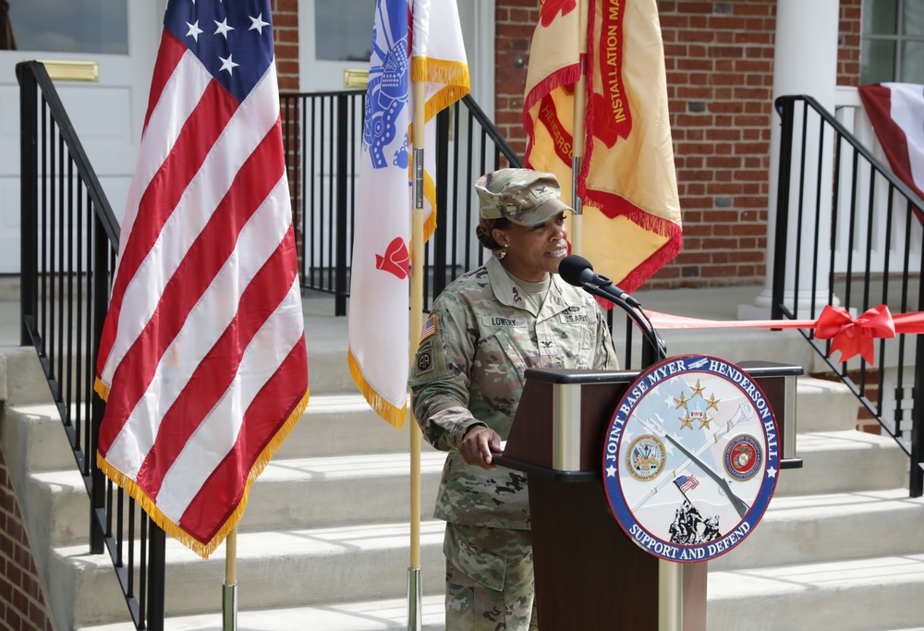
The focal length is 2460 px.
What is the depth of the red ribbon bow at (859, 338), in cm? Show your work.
Edges: (813, 334), (895, 333)
Physical size across the line of sight: about 34.3 cm
Size in pixels = sqrt((895 - 813)^2 + (334 - 333)^2) = 82 px
Depth = focal length * physical size / size in pixels = 2460 * 34.3 / 82 = 1029.0 cm
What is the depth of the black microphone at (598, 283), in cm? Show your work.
Edges: (565, 256), (637, 307)
Physical size across the line of sight: about 17.2 cm
Size in pixels = sqrt((637 - 565)^2 + (307 - 256)^2) = 88 px
Depth = focal length * physical size / size in pixels = 2460 * 17.2 / 88 = 480.8 cm
